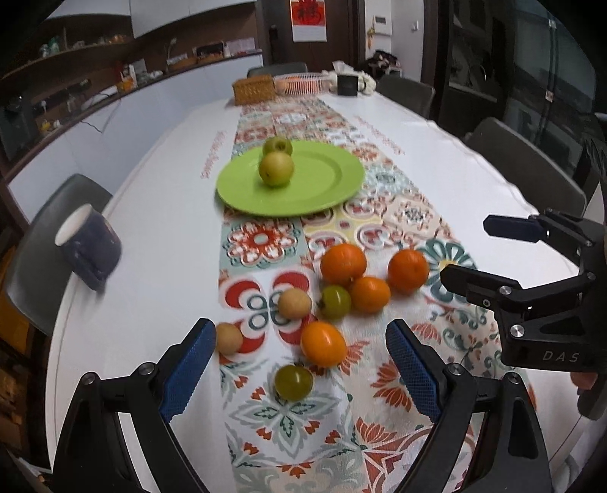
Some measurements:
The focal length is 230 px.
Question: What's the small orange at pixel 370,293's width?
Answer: 3.4 centimeters

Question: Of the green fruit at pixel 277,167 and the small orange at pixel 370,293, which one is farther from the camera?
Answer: the green fruit

